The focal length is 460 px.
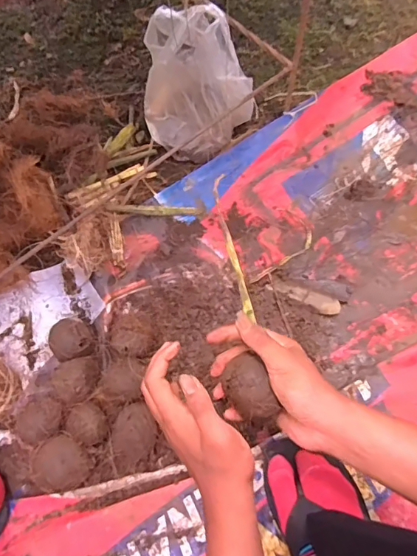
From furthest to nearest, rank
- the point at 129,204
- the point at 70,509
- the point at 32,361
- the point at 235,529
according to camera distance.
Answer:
1. the point at 129,204
2. the point at 32,361
3. the point at 70,509
4. the point at 235,529

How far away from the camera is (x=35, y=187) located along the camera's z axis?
75.3cm

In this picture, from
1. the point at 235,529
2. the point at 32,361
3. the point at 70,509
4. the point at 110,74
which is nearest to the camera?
the point at 235,529

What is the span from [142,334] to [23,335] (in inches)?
8.10

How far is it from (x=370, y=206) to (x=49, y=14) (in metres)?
0.804

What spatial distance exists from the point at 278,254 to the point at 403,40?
1.852ft

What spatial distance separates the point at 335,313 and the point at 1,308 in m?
0.530

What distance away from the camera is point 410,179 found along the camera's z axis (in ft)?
2.764

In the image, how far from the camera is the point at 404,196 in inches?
32.88

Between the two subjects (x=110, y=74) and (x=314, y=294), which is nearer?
(x=314, y=294)

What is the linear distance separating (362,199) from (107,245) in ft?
1.473

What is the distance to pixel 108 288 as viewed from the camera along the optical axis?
0.712 m

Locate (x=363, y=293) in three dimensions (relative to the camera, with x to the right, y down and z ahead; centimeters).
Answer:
(24.7, 2.3, 76.3)

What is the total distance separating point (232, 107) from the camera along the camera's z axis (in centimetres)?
73.4

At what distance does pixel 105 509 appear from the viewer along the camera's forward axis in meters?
0.614

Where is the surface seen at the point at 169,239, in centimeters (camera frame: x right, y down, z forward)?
(-6.8, -6.7, 77.5)

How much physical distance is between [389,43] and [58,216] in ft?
2.496

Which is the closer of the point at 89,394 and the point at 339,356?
the point at 89,394

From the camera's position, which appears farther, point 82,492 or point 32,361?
point 32,361

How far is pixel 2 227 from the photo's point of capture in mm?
694

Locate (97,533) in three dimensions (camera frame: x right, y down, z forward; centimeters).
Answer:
(-14.7, 33.4, 60.7)

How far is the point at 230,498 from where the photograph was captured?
412 millimetres

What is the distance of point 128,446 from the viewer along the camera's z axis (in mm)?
611
